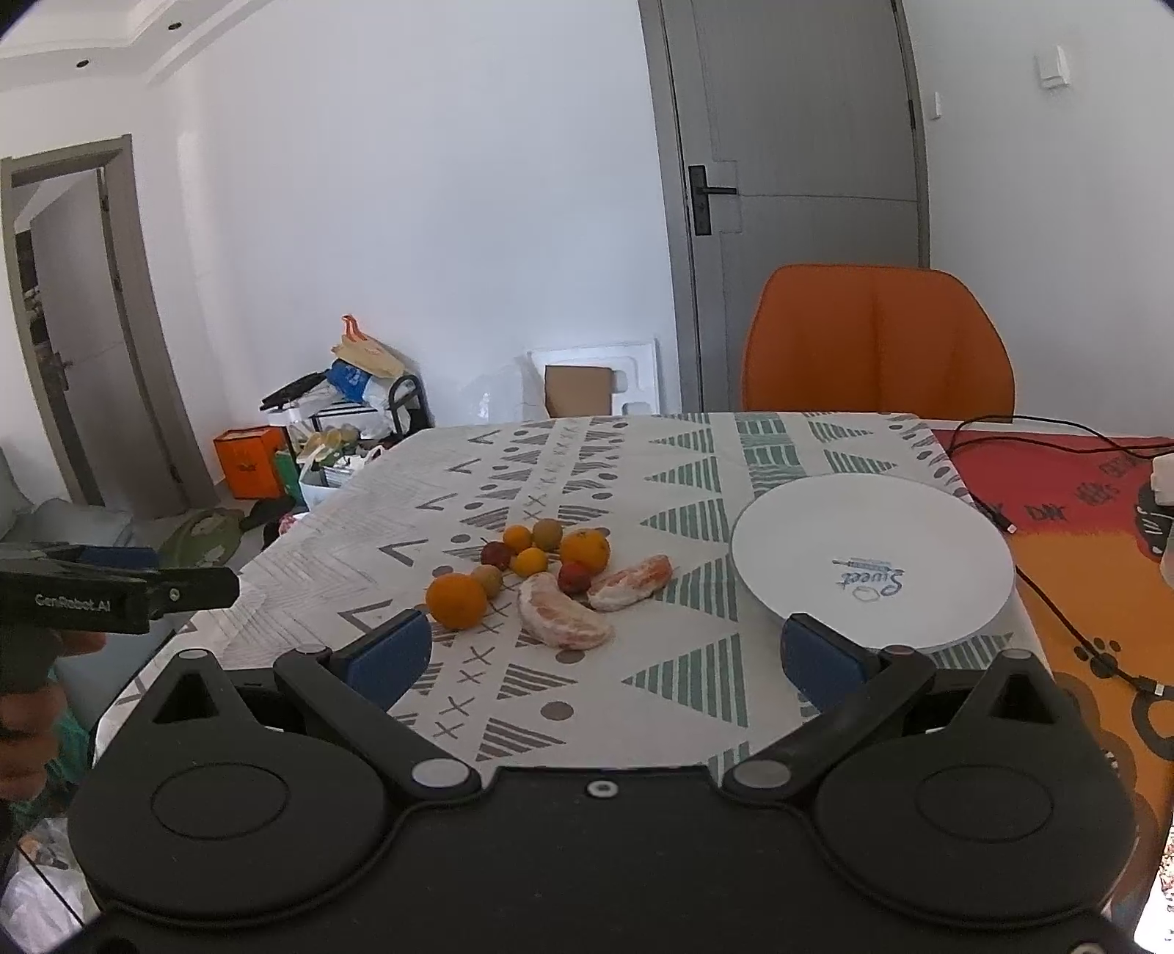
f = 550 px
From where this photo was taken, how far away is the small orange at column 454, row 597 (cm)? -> Approximately 36.6cm.
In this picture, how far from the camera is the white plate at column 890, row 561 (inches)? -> It's roughly 14.5in from the lens.
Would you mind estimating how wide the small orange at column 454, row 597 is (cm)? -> About 4.4cm across.
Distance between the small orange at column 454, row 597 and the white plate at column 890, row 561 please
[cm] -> Roughly 31.9cm in a straight line.
